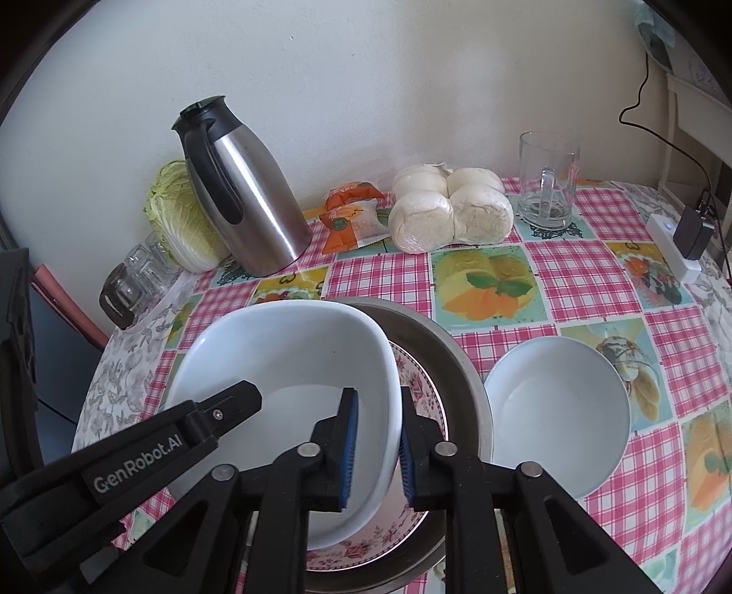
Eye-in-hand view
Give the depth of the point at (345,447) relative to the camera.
Roughly 81 mm.
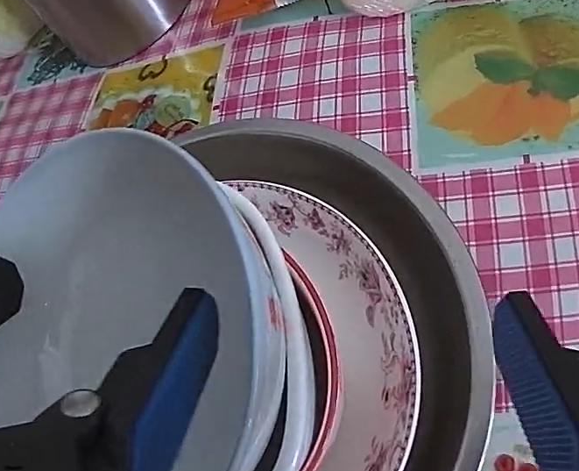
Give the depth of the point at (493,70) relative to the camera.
Roughly 278 mm.
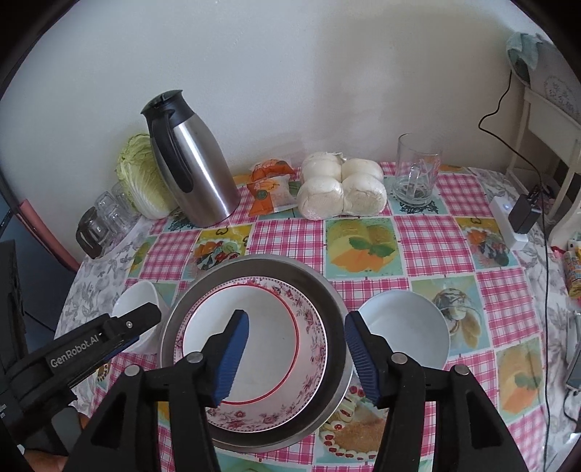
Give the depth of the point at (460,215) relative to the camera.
Roughly 330 mm.
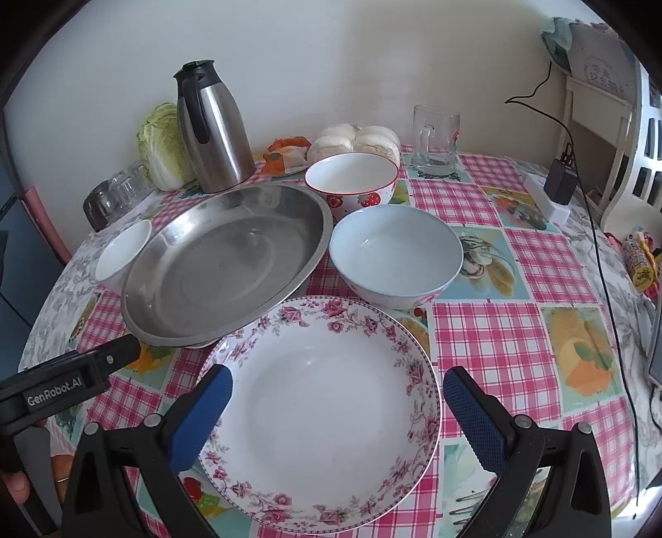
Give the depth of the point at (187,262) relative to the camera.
Roughly 254 mm.
